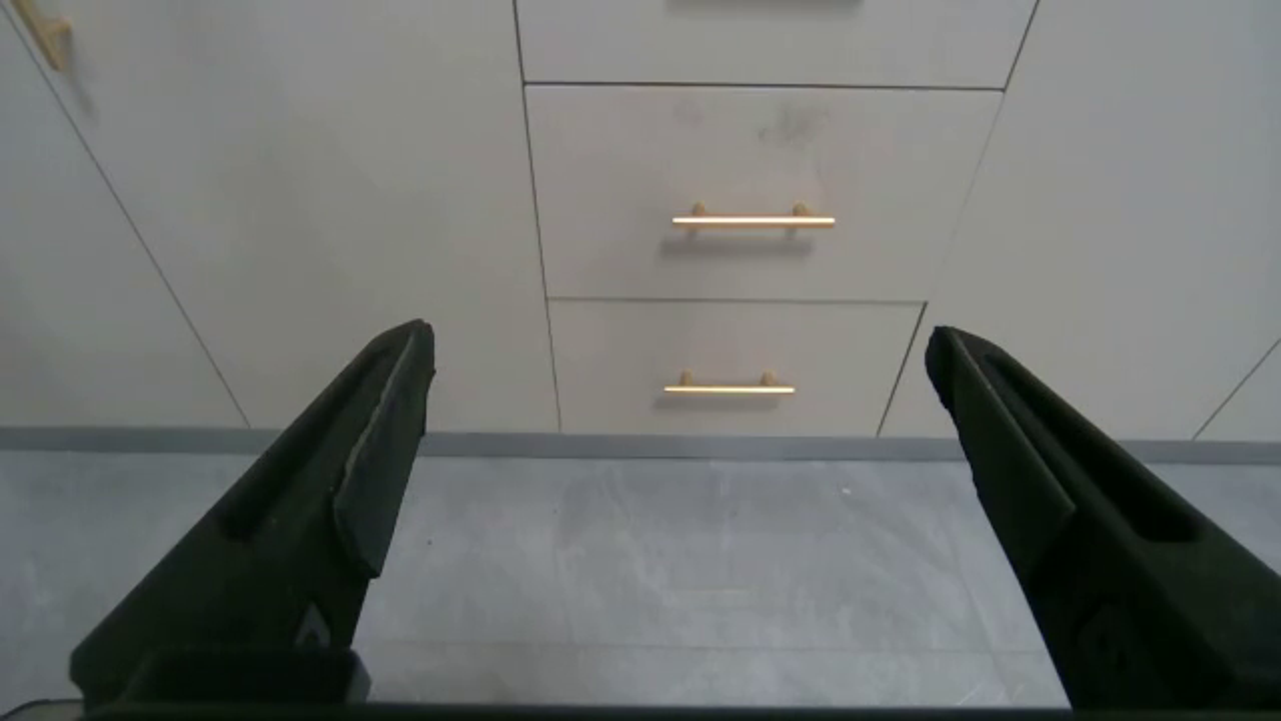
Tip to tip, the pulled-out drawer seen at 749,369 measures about 426 mm.
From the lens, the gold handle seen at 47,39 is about 540 mm away.
